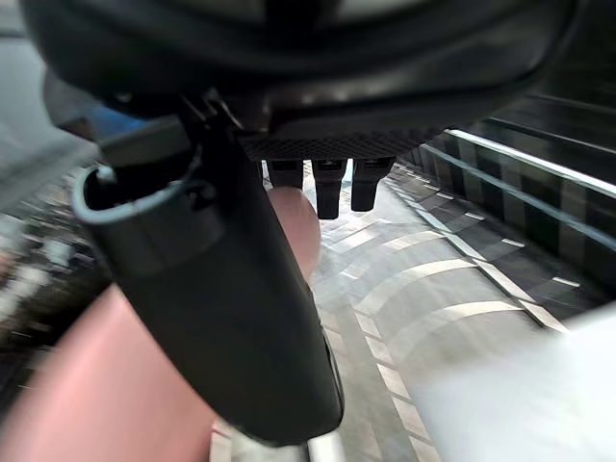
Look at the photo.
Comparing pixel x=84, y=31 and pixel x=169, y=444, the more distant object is pixel x=169, y=444.
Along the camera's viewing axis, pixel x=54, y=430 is 7 cm out.
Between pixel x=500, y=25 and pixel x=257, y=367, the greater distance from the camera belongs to pixel x=257, y=367.
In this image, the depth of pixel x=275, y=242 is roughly 6 cm.
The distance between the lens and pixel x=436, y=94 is 5 cm.
